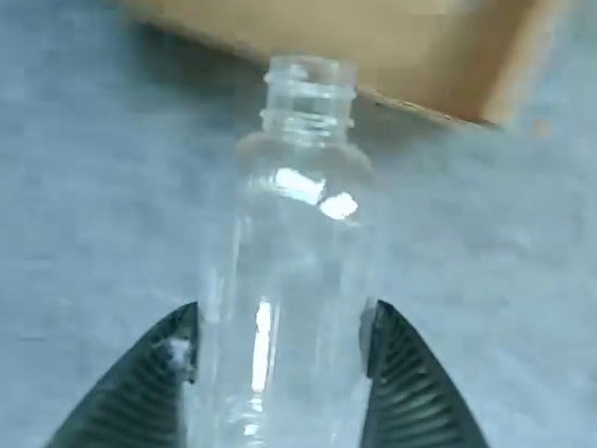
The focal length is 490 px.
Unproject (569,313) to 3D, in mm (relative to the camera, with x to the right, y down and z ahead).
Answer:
(129, 43, 236)

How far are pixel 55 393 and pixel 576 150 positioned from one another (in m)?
0.267

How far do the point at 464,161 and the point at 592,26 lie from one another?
0.078m

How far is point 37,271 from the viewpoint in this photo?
22.6 centimetres

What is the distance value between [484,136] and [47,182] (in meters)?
0.195

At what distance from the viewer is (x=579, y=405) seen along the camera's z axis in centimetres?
24.5

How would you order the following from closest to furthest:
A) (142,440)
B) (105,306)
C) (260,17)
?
(142,440), (260,17), (105,306)

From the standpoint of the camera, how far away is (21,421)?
239 mm

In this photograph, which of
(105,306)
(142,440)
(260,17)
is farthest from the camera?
(105,306)

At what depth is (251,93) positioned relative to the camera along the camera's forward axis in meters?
0.216

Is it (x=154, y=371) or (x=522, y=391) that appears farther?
(x=522, y=391)

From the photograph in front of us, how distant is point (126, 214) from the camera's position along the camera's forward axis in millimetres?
223

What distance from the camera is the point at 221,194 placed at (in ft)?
0.731

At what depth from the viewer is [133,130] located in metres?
0.217

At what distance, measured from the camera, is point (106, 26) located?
210mm

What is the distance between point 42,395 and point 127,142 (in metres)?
0.128

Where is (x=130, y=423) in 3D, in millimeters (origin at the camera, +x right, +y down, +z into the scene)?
(-28, 34, 84)

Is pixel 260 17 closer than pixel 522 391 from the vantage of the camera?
Yes

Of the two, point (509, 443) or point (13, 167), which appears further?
point (509, 443)

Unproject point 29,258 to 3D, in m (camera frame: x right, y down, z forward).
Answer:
(-0.122, 0.016, 0.225)

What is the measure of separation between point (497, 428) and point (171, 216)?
19.0 centimetres

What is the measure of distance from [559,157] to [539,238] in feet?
0.124

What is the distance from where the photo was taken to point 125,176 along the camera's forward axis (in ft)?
0.723
